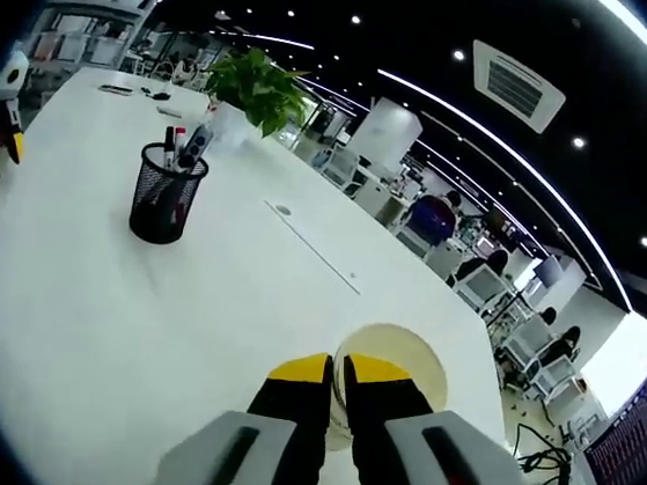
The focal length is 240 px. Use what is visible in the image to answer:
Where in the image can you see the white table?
(68,345)

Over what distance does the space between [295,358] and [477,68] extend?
275.7cm

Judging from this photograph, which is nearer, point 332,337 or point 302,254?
point 332,337

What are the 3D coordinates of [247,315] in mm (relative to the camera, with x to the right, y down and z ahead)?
(-86, 82, 257)

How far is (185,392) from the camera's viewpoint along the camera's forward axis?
145mm

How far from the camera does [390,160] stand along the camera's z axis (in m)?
4.758

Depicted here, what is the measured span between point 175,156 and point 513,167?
538.5cm

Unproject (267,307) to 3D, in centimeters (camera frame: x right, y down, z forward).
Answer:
(-6.8, 7.9, 28.7)

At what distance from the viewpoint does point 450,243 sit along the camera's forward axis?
2584 mm

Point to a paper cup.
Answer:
(398, 355)

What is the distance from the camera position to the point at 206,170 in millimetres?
260

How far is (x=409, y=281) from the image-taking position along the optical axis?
2.145 feet

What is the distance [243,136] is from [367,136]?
4.567 m

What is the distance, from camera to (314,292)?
1.206ft

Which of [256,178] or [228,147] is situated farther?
[228,147]

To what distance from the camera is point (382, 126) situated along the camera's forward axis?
4639 millimetres

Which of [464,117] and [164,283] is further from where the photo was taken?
[464,117]

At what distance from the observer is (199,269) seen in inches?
10.51

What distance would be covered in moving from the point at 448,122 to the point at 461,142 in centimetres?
57.7

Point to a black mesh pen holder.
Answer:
(163, 200)

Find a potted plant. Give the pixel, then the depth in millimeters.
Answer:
(255, 87), 559 millimeters
